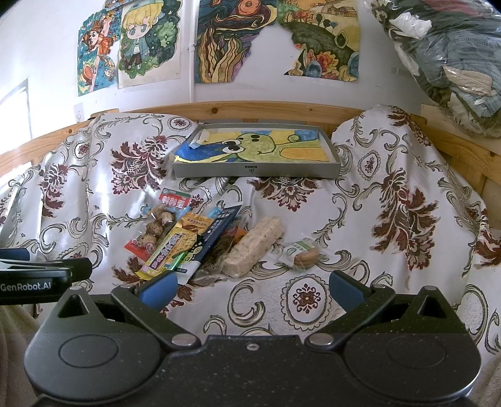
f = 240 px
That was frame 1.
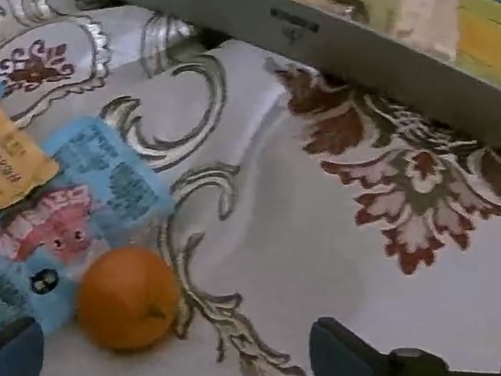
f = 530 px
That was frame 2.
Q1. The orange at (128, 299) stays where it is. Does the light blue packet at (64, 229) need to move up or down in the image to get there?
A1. down

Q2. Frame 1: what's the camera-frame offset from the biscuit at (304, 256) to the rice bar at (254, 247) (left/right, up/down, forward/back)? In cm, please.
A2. left: 6.7, up: 1.0, forward: 2.3

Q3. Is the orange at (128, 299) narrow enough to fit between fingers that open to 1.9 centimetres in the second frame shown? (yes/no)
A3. no

